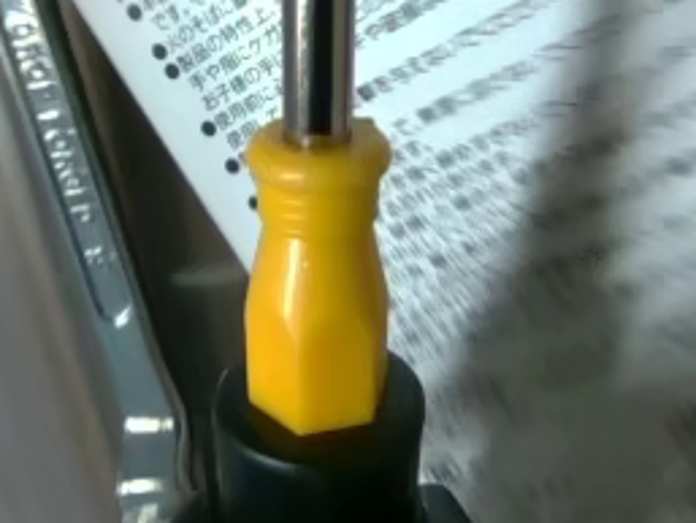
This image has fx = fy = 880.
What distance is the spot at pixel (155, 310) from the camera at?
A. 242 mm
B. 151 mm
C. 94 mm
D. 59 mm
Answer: B
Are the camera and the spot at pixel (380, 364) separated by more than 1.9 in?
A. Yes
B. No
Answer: A
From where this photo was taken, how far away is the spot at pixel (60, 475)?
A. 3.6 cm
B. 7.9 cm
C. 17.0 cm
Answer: C
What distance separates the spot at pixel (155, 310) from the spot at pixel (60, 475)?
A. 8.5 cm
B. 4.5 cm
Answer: B
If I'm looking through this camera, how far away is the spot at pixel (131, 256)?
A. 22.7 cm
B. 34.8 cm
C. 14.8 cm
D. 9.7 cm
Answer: C
